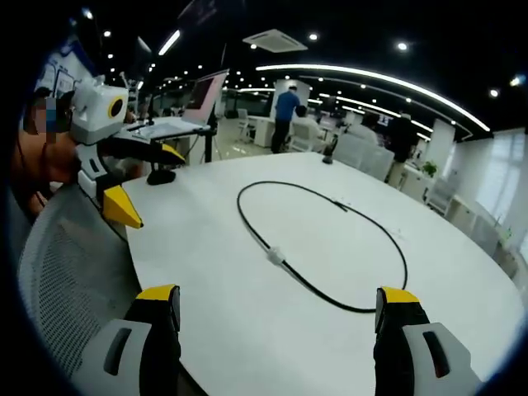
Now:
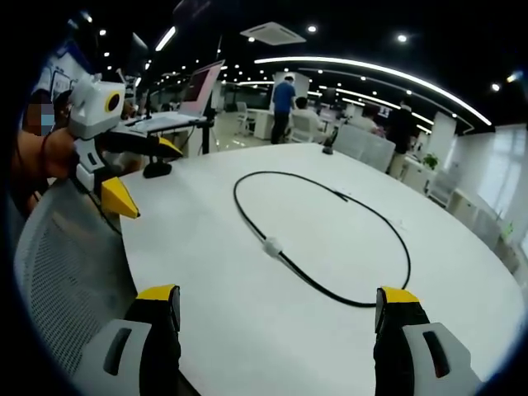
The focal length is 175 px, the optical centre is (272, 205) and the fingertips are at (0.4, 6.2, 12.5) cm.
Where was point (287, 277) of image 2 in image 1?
[289, 284]
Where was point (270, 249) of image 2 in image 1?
[274, 258]
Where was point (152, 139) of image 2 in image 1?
[155, 145]
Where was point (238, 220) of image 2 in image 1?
[242, 229]
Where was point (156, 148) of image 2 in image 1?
[159, 155]
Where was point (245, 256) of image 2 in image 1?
[249, 264]
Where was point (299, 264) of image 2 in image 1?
[301, 272]
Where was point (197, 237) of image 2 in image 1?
[202, 245]
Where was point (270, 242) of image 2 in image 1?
[273, 252]
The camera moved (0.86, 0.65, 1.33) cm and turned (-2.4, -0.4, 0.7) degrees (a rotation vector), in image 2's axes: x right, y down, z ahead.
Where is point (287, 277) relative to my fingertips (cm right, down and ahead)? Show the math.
Same point in image 1: (289, 284)
Lens distortion: small
Without the rotation = (289, 284) rotated by (2.4, 0.4, -0.7) degrees = (291, 275)
Shift in x = 291 − 287 = 4 px, too small to triangulate
Depth by eye ≈ 25.2 cm
Right of the camera ≈ 2.4 cm
Down from the camera ≈ 11.0 cm
Offset = (right, down, depth) − fingertips = (2.4, 11.0, 25.2) − (0.4, 6.2, 12.5) = (2.0, 4.8, 12.7) cm
Would the fingertips close on that exact spot? no
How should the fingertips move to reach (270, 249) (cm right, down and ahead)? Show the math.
Same point in image 1: (274, 258)
Lens distortion: small
Without the rotation = (274, 258) rotated by (2.4, 0.4, -0.7) degrees = (276, 250)
Shift in x = 276 − 270 = 6 px, too small to triangulate
Depth by eye ≈ 28.8 cm
Right of the camera = (x − centre x) × depth ÷ focal length = (270 − 272) × 28.8 ÷ 175 = -0.3 cm
Down from the camera = (y − centre y) × depth ÷ focal length = (249 − 205) × 28.8 ÷ 175 = 7.2 cm
Offset = (right, down, depth) − fingertips = (-0.3, 7.2, 28.8) − (0.4, 6.2, 12.5) = (-0.7, 1.0, 16.3) cm
Would the fingertips close on that exact spot? no
